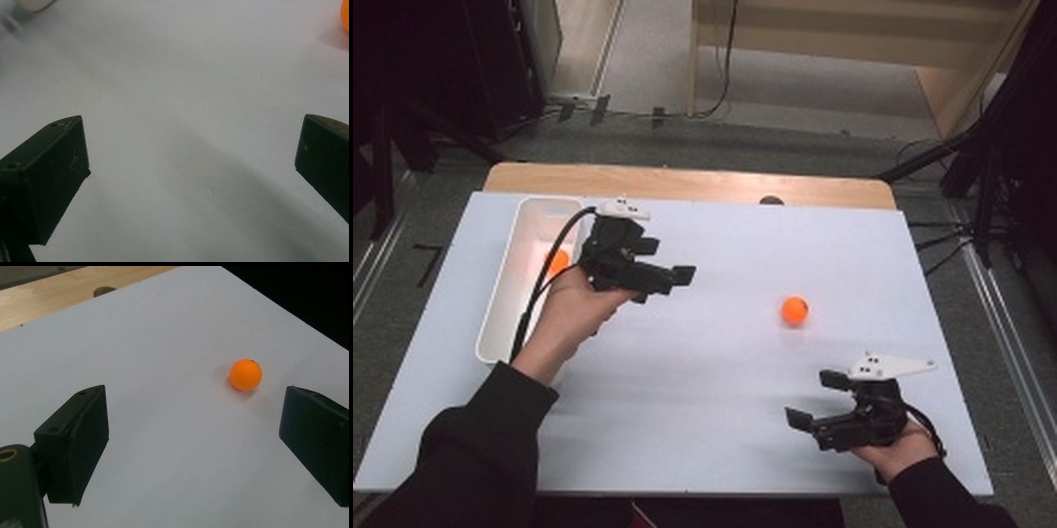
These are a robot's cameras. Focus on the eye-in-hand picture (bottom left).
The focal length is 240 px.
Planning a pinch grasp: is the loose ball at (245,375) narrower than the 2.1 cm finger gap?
No.
